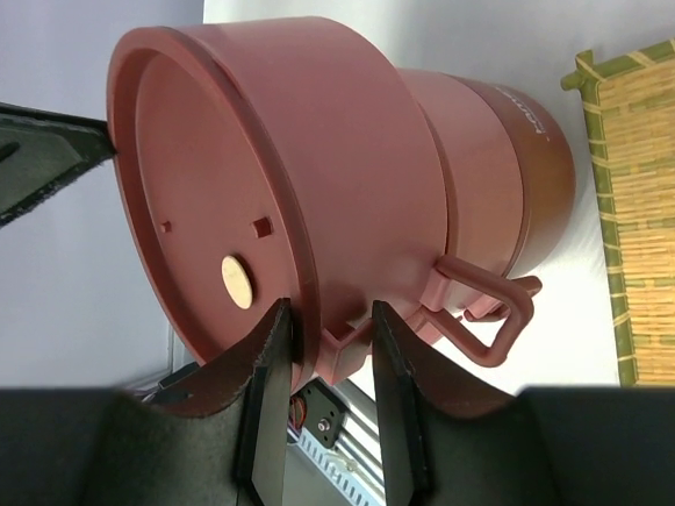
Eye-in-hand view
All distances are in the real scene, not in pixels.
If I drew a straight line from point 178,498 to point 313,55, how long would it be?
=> 13.1 cm
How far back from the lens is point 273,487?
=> 8.9 cm
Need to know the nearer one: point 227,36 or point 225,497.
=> point 225,497
